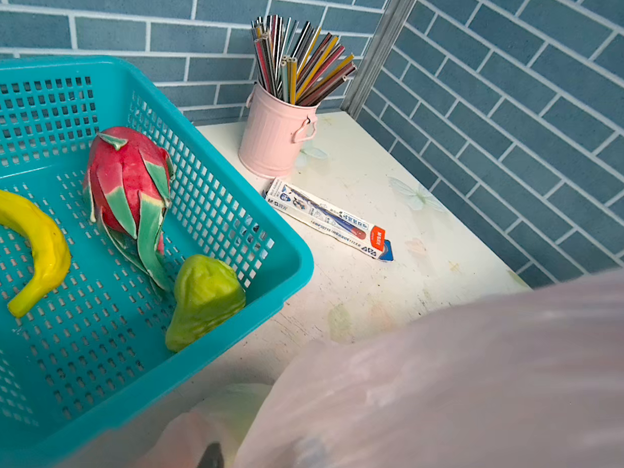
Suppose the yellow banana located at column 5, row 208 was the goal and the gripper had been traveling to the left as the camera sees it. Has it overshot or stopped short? stopped short
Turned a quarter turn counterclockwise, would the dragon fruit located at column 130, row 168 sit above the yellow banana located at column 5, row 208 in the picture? yes
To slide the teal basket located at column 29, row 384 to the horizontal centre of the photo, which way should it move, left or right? right
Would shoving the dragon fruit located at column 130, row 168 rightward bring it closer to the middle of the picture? yes
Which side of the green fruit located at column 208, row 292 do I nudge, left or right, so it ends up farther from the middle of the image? right
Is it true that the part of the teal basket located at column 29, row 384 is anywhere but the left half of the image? no
